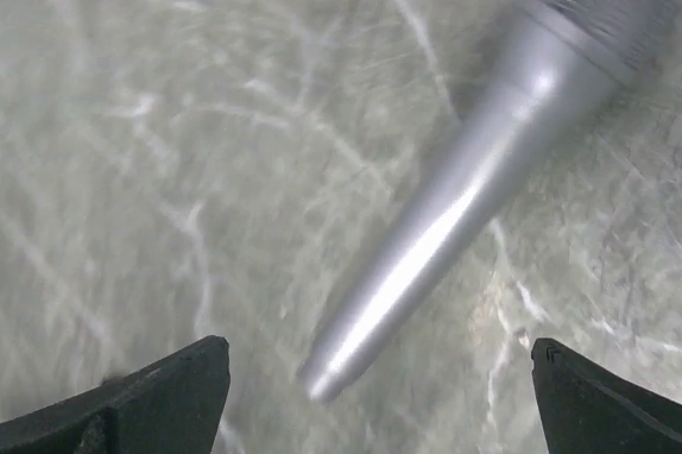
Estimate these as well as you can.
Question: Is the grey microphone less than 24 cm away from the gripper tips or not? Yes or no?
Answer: Yes.

